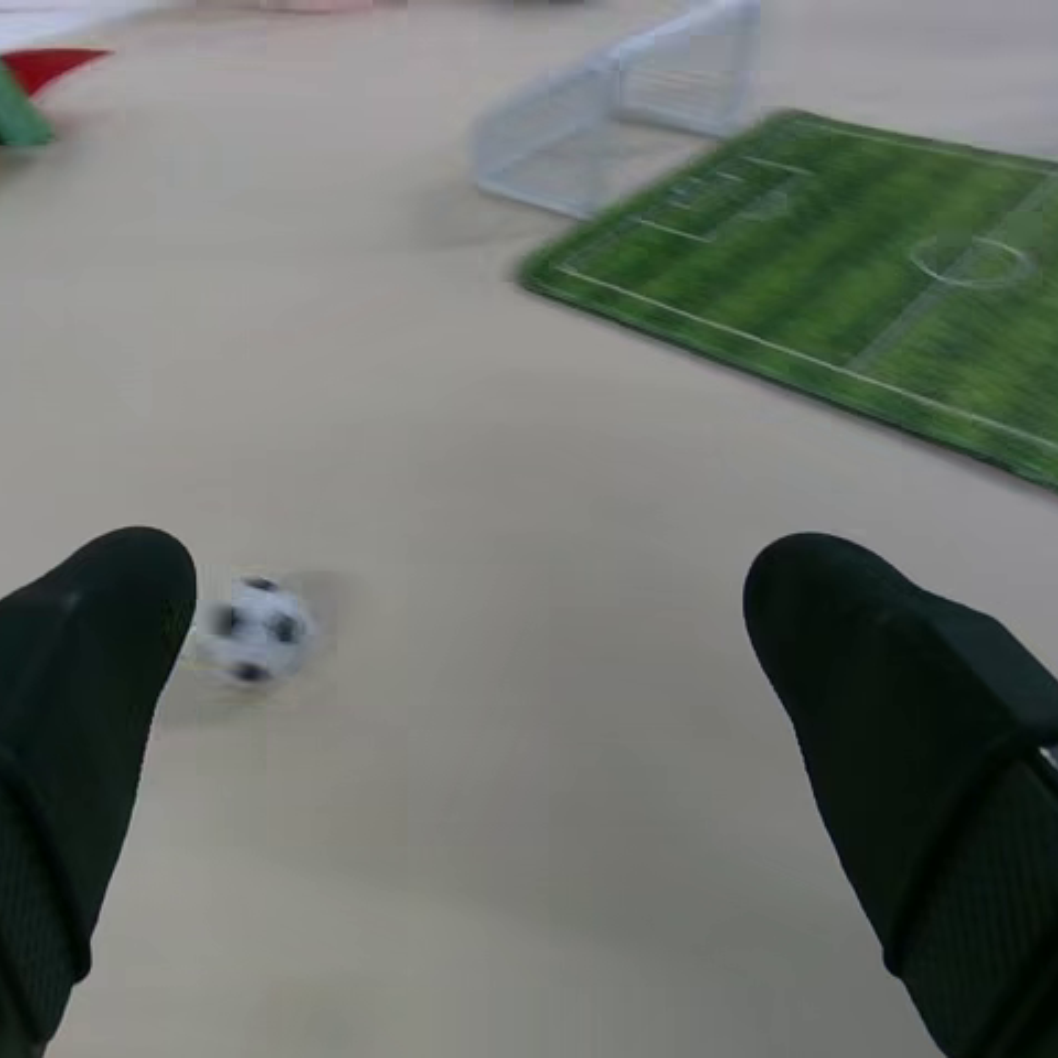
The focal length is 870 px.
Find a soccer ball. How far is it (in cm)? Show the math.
Position in the image: (258, 633)
Endpoints: (217, 667), (298, 603)
Size in the image = sqrt((298 - 217)^2 + (667 - 603)^2) = 103 px
Physical size ≈ 2.1 cm
Depth = focal length * physical size / size in the image = 870 * 2.1 / 103 = 17.7 cm
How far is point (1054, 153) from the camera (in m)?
0.339
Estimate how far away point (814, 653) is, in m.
0.091
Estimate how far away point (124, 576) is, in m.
0.088
